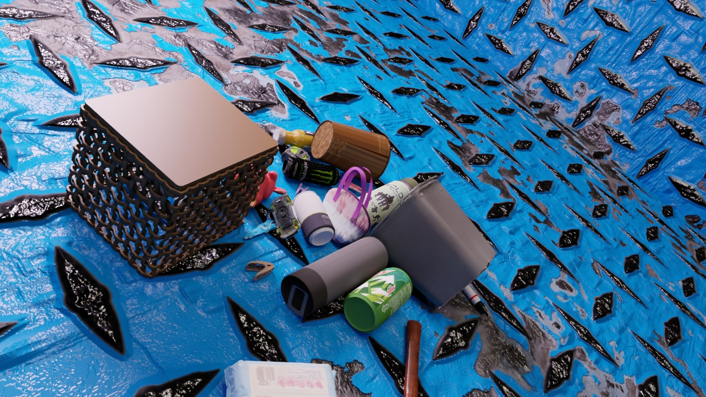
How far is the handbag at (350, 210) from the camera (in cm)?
110.7
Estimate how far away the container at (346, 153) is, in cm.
129.0
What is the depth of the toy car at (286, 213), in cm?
106.4
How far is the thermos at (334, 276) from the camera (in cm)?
99.7
